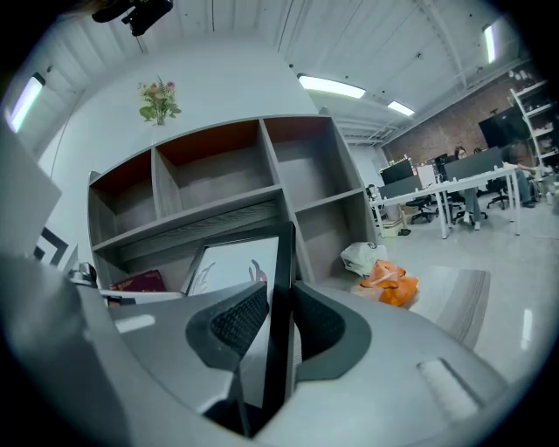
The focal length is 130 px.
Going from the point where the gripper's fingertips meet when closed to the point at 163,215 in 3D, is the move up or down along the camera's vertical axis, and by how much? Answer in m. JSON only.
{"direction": "up", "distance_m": 0.062}

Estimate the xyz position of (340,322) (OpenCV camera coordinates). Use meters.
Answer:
(0.031, 0.054, 0.054)

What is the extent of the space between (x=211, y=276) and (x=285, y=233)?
0.336ft

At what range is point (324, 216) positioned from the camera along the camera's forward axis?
0.469 meters

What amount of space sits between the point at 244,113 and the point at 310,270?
1.990ft

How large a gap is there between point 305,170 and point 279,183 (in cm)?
20.2

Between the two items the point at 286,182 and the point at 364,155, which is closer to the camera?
the point at 286,182

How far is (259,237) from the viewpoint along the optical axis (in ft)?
0.489

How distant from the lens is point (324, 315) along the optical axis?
68 mm

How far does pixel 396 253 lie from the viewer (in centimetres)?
152.6

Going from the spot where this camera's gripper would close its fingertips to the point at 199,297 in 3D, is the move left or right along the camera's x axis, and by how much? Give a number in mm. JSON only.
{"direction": "left", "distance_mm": 44}

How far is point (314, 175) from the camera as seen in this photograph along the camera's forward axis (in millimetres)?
475

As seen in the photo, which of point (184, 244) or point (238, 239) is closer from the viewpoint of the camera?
point (238, 239)

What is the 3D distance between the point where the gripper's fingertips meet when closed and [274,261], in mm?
25

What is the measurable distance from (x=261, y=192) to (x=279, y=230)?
0.563ft

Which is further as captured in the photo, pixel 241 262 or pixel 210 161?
pixel 210 161

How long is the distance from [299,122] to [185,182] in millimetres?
421

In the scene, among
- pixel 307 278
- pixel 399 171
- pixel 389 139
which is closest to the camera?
pixel 307 278

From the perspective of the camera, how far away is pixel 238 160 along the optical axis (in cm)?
42.0

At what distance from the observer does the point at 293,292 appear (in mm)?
106

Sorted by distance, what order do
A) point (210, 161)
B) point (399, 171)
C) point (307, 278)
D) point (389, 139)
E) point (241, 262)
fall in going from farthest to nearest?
point (389, 139) → point (399, 171) → point (210, 161) → point (307, 278) → point (241, 262)

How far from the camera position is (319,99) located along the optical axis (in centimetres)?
184.6

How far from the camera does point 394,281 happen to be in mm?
195

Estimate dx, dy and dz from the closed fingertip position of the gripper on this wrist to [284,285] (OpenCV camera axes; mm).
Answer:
(11, 8, 6)

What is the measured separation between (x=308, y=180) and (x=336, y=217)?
6.98 inches

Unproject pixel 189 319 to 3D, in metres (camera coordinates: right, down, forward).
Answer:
(-0.042, 0.047, 0.045)

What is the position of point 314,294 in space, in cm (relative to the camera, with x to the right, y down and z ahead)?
(2.4, 5.3, 8.4)
